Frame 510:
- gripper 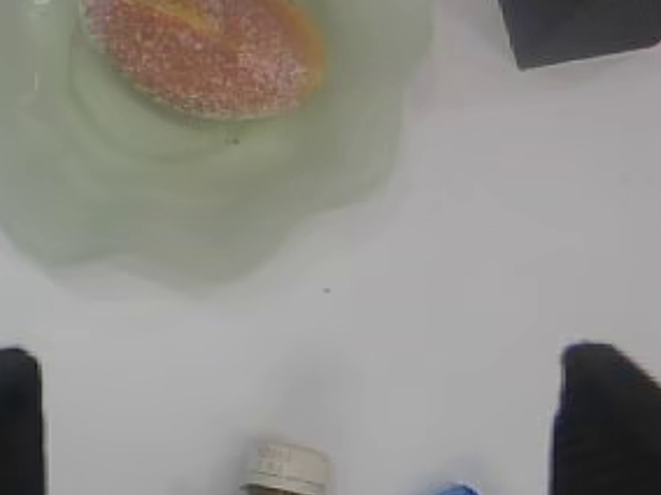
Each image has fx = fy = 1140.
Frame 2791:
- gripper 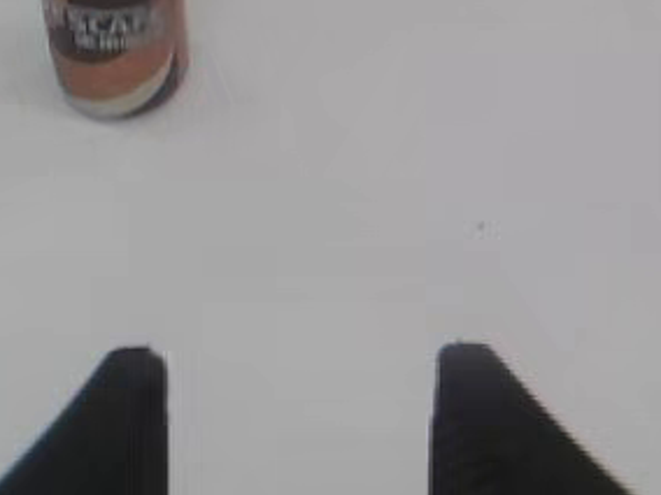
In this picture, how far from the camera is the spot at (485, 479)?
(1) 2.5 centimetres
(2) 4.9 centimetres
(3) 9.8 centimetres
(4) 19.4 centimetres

(3)

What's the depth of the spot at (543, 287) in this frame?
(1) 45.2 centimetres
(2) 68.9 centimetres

(1)

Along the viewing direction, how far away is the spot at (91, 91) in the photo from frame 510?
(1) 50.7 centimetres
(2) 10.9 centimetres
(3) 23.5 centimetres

(1)

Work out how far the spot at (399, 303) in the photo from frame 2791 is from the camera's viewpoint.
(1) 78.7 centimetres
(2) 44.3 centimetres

(2)

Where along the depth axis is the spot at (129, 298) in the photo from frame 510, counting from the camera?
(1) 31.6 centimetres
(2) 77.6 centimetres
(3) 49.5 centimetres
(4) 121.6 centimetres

(3)

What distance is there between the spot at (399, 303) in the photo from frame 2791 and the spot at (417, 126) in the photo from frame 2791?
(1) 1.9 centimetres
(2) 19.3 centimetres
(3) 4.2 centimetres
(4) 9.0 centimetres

(4)

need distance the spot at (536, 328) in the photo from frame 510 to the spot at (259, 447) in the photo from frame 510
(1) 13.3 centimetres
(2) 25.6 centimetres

(1)

